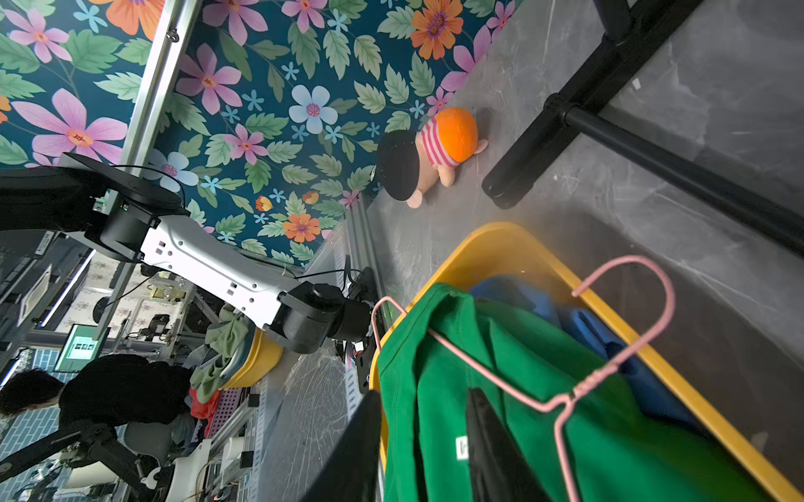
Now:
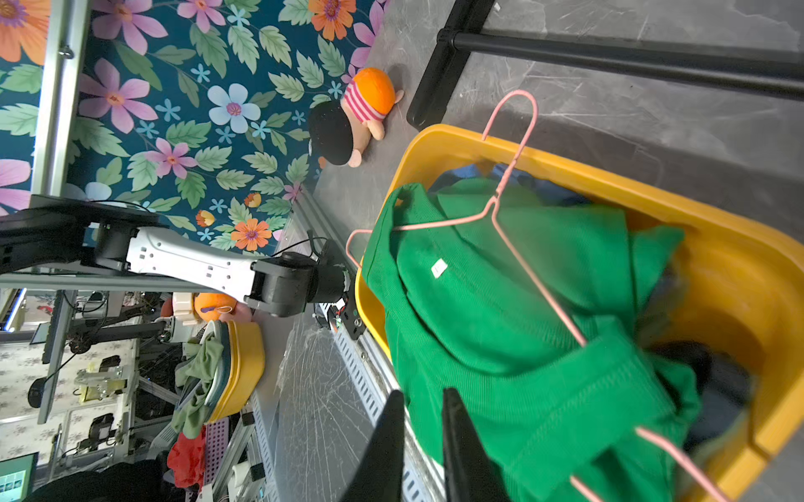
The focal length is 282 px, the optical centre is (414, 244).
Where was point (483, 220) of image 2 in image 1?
[542, 416]
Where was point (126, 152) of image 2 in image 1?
[208, 131]
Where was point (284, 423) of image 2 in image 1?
[280, 428]
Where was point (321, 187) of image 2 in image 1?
[377, 205]
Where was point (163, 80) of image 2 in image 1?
[254, 72]
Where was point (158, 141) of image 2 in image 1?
[238, 126]
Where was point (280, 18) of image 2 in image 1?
[380, 29]
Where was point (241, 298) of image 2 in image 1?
[261, 325]
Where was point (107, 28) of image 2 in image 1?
[215, 16]
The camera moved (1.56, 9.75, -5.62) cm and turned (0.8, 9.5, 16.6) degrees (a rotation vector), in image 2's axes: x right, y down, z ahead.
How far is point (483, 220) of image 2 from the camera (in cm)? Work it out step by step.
Match in image 1: (542, 416)
Lens distortion: small, but non-square pixels can throw off triangulation
Depth by eye: about 24.0 cm
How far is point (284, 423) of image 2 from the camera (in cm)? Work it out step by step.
Match in image 1: (280, 428)
Lens distortion: small, but non-square pixels can throw off triangulation
Depth by eye: about 61.0 cm
